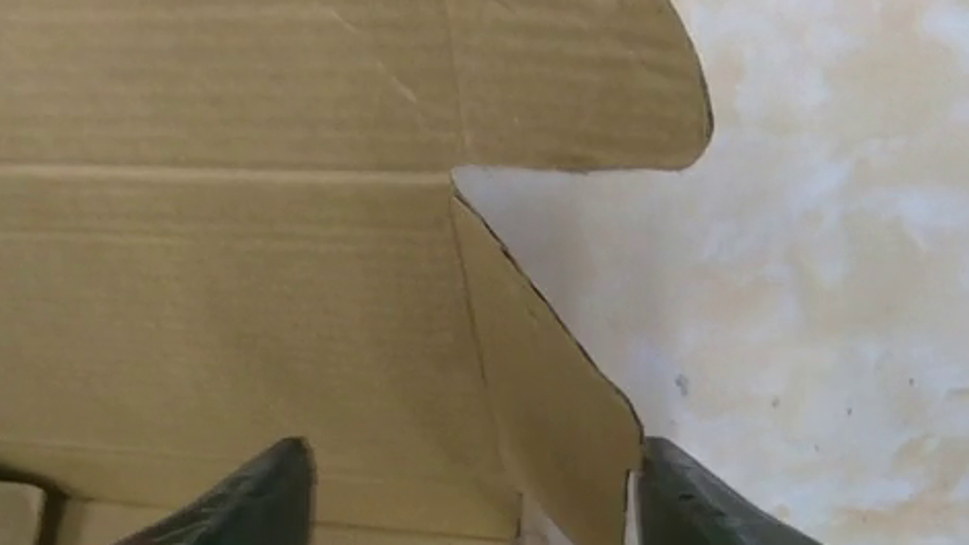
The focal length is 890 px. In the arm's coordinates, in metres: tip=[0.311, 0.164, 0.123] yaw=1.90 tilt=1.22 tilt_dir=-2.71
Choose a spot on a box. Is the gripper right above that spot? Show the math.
Box: at (64, 101)
Going straight down, the gripper lands at: (579, 535)
Gap right in the image ~ -0.057 m
Gap up in the image ~ 0.051 m
Image right, in the arm's axes = (cos(yaw), sin(yaw)) = (cos(1.90), sin(1.90)) = (-0.323, 0.946)
Image up, in the arm's axes = (-sin(yaw), cos(yaw)) = (-0.946, -0.323)
Move = gap right * image right + gap up * image up = -0.057 * (-0.323, 0.946) + 0.051 * (-0.946, -0.323) = (-0.030, -0.070) m
Goal = tip + move = (0.311, 0.164) + (-0.030, -0.070) = (0.281, 0.094) m
Length of the move = sqrt((-0.030)**2 + (-0.070)**2) = 0.076 m
Lined up (within 0.02 m)? 0.076 >= 0.02, so no
